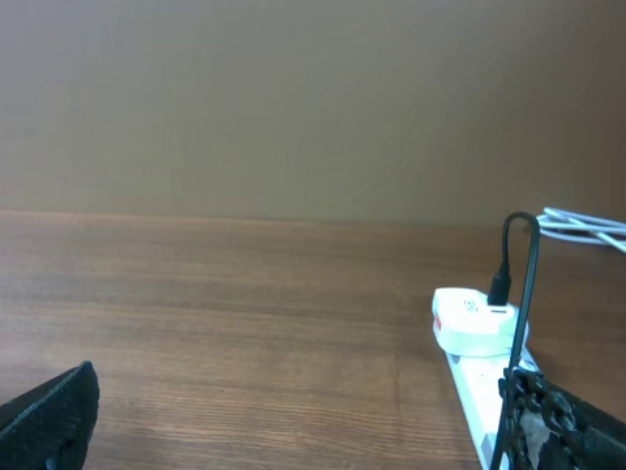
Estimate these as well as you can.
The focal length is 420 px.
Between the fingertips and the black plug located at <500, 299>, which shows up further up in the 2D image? The black plug located at <500, 299>.
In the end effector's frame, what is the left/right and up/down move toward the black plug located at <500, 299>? 16.2 cm to the right, then 12.2 cm down.
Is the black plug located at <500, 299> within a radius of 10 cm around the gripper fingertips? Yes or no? No.
